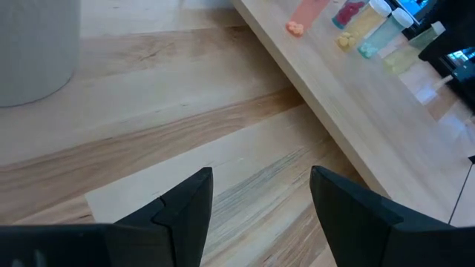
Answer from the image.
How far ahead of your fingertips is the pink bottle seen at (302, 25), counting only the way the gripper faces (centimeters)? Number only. 20.5
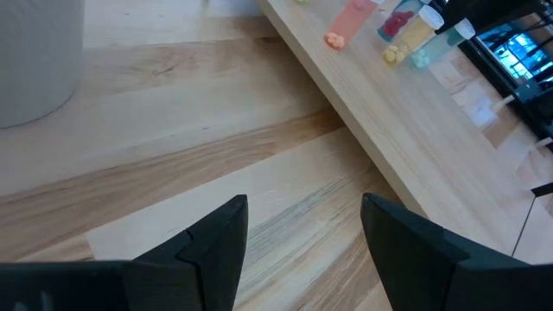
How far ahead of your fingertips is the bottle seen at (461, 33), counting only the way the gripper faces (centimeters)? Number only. 21.9
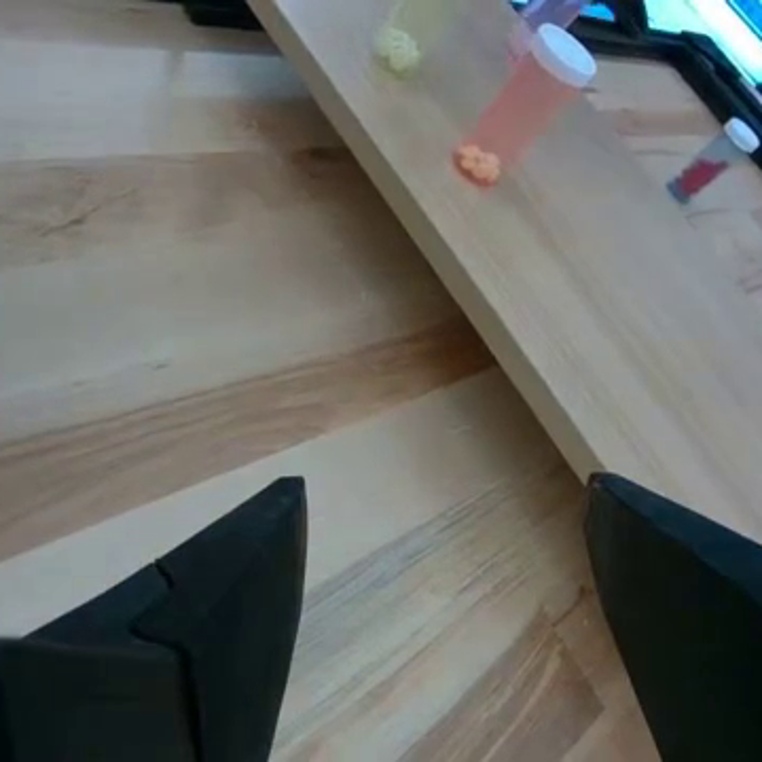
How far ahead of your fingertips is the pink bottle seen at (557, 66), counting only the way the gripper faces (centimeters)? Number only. 17.9
